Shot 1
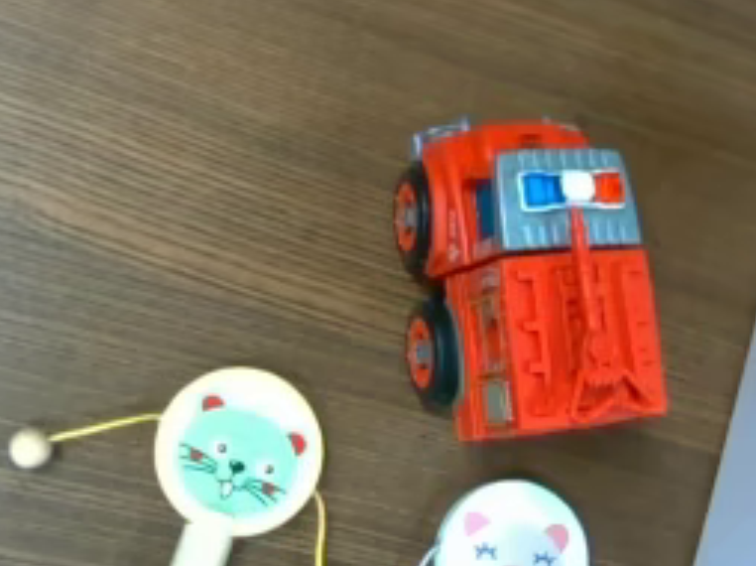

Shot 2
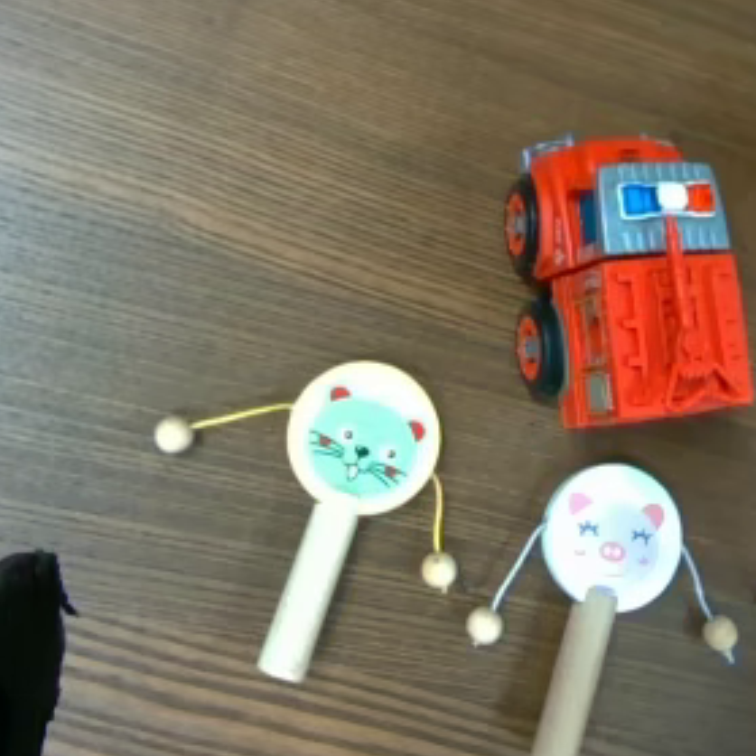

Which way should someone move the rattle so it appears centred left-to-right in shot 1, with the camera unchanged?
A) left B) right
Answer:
A
